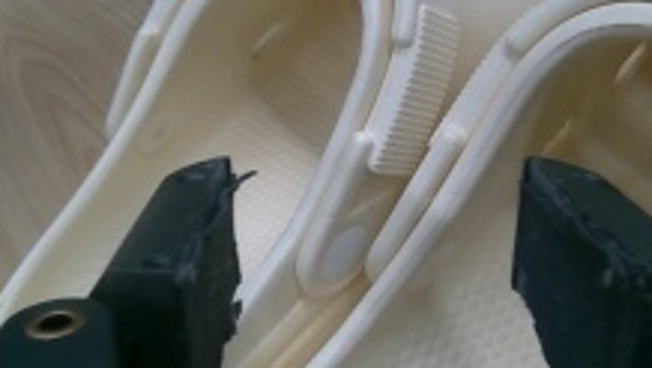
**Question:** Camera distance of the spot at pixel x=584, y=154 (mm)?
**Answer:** 192 millimetres.

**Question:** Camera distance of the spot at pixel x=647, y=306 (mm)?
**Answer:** 70 millimetres.

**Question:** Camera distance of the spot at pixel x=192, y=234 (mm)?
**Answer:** 82 millimetres.

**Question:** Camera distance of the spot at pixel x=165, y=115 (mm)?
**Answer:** 194 millimetres.

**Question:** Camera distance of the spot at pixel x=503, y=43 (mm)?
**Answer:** 129 millimetres.

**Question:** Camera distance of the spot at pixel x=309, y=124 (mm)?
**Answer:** 230 millimetres.

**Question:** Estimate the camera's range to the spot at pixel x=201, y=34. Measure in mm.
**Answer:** 183 millimetres.

